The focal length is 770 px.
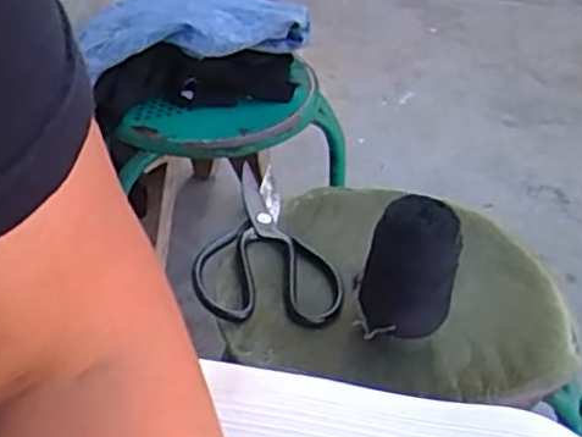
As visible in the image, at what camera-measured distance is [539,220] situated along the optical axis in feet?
3.635

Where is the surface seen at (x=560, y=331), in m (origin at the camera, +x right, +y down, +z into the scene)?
(0.206, 0.087, 0.591)

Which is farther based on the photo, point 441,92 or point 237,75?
point 441,92

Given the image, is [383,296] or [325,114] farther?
[325,114]

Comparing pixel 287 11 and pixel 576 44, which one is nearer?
pixel 287 11

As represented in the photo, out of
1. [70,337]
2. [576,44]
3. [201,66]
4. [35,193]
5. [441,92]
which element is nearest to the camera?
[35,193]

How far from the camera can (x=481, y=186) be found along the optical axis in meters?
1.188

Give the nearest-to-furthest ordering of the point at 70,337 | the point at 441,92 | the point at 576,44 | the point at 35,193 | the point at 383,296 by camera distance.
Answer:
the point at 35,193 → the point at 70,337 → the point at 383,296 → the point at 441,92 → the point at 576,44

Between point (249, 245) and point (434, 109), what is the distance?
793mm

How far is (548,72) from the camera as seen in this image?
147.4cm

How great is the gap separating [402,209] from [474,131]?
31.94 inches

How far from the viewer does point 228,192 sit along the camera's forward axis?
44.21 inches

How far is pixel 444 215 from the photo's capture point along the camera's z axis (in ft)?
1.739

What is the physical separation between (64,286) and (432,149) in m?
1.102

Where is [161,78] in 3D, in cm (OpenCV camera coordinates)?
(-13.7, -14.8, 81.8)

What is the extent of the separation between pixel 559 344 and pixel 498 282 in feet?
0.258

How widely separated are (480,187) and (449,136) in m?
0.150

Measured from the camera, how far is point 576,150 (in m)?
1.263

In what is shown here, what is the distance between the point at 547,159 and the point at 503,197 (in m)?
0.138

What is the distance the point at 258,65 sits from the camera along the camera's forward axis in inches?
34.08

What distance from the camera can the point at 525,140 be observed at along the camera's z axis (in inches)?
50.91

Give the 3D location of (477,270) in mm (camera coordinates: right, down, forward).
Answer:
(157, 44, 651)

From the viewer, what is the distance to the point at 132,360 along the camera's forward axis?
0.721 ft
